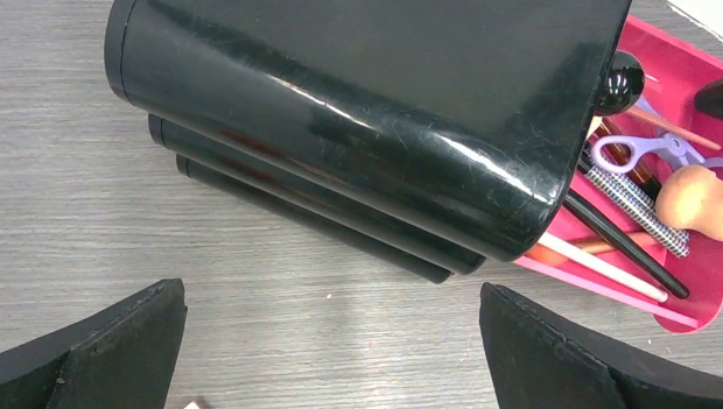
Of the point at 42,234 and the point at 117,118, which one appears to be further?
the point at 117,118

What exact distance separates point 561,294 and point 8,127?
1.394 feet

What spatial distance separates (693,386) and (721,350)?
38.4 cm

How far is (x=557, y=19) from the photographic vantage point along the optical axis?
20.9cm

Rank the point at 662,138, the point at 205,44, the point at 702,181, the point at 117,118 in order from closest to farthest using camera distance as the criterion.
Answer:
the point at 205,44 → the point at 702,181 → the point at 662,138 → the point at 117,118

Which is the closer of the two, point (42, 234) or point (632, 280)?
point (632, 280)

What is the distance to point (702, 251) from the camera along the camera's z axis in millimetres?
319

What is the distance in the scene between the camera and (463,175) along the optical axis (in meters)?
0.19

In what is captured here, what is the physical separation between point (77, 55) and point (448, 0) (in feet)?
1.00

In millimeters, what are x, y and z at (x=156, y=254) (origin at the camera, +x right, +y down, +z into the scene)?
(-145, 36, 349)

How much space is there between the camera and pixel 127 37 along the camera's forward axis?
19.1 cm

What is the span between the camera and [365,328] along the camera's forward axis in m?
0.35

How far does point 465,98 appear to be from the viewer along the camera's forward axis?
0.20 metres

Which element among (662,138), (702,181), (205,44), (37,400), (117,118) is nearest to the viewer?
(37,400)

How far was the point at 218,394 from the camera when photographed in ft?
1.09

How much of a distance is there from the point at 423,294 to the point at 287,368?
0.11 metres

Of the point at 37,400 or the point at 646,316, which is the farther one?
the point at 646,316

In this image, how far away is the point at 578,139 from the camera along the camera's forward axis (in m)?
0.20

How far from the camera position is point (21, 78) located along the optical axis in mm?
368

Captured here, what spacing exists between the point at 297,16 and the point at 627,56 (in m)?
0.15

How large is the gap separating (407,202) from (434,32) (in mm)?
67

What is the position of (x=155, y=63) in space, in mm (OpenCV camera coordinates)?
(-80, -55, 194)

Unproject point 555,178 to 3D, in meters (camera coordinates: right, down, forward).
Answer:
(0.073, -0.009, 0.193)
